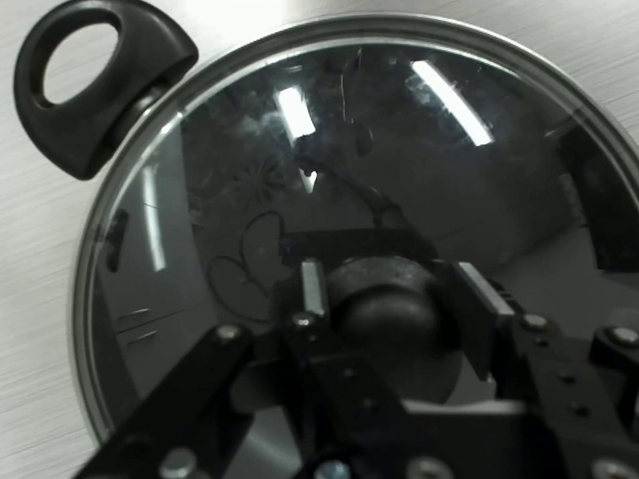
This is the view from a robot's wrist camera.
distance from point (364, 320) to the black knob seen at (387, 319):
0.007m
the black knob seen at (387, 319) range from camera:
0.152m
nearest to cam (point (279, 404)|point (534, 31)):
Point (279, 404)
